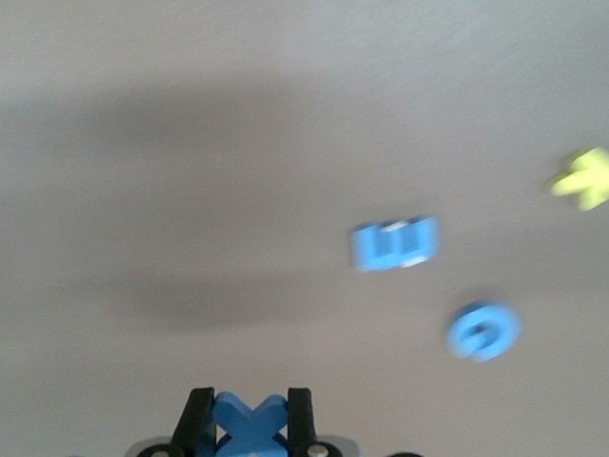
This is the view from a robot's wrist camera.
Depth check: is the surface at (508, 364) in front of the surface at (154, 3) from the camera's point of view?
no

From this vantage point, how far off is the surface at (103, 251) in cm? No need to be exact.
approximately 26 cm

Guess how far the surface at (473, 135) is from the lens. Answer in cm. No need to be exact.
approximately 24 cm

